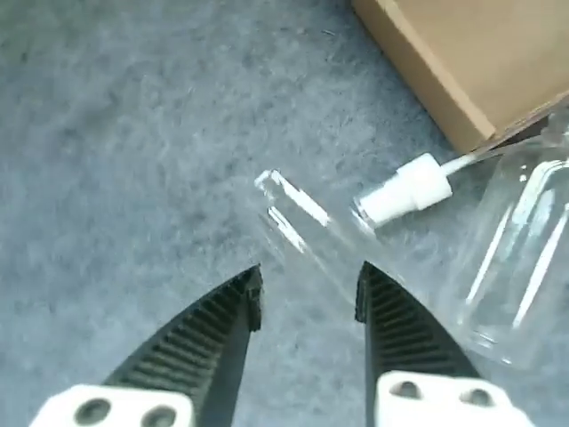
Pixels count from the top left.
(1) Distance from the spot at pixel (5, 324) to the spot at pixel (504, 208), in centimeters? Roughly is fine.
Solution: Somewhere around 29 cm.
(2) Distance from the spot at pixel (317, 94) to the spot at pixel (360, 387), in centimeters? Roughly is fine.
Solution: Somewhere around 15 cm.
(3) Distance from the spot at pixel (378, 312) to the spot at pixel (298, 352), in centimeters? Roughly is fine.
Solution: Somewhere around 12 cm.
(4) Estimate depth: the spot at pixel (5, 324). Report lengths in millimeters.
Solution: Approximately 244 mm.
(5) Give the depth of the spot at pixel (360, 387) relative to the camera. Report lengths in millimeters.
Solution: Approximately 207 mm.
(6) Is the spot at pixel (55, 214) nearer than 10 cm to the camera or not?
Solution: no
